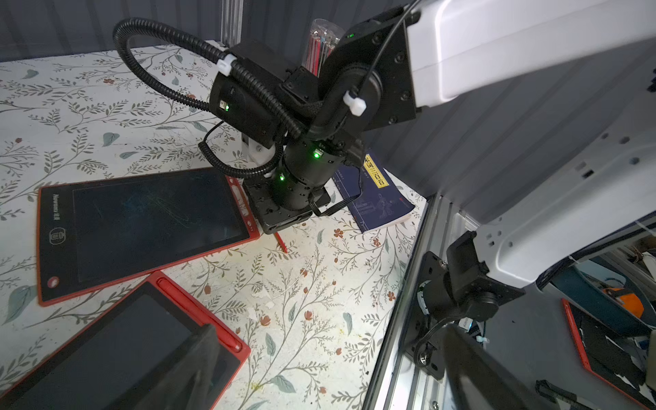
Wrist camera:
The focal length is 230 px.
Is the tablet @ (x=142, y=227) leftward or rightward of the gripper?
The tablet @ (x=142, y=227) is positioned to the gripper's left.

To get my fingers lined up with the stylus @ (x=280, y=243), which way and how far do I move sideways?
To line the gripper up with the stylus @ (x=280, y=243), it needs to move 2.8 in left.

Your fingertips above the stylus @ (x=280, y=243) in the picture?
No.

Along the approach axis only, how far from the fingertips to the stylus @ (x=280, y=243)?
Along where the gripper points, the separation between its tips and the stylus @ (x=280, y=243) is 9.0 in.

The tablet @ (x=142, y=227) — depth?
In camera coordinates, the tablet @ (x=142, y=227) has a depth of 11.6 in.

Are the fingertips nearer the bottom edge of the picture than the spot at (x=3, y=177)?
Yes.

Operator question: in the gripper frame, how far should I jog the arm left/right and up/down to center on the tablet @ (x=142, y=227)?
Aligning the claw with the tablet @ (x=142, y=227) in the gripper's own frame takes 9.3 in left and 2.8 in down.

